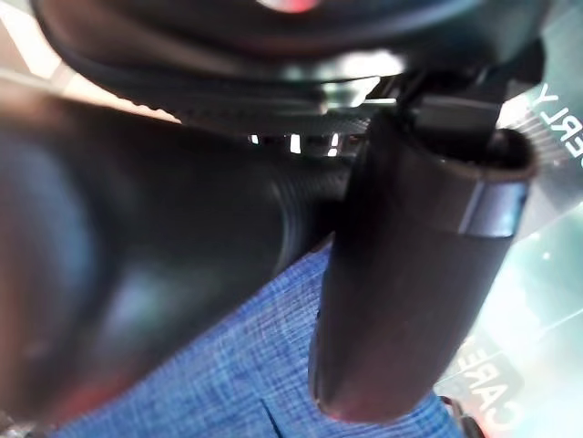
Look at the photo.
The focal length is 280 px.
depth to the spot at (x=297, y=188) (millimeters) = 62
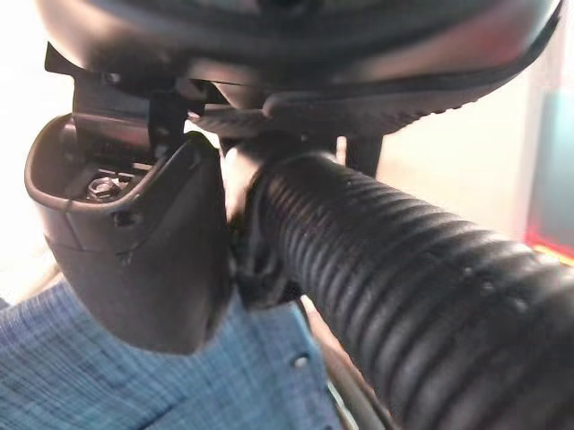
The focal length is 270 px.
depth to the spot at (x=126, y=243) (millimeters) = 58
